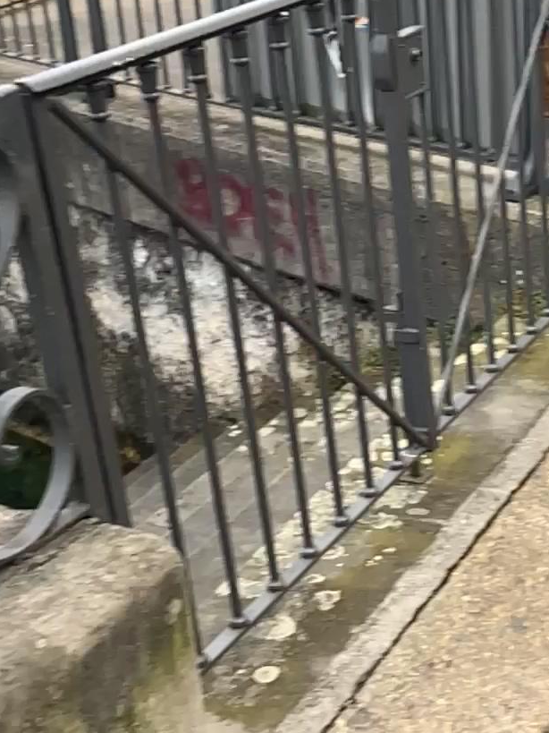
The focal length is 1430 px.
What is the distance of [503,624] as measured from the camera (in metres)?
2.42

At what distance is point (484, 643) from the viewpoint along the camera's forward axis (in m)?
2.37

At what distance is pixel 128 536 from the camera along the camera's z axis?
75.9 inches

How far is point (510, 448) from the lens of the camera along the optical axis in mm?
2914

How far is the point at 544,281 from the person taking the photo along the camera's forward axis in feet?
12.4

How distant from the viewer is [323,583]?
2592 millimetres
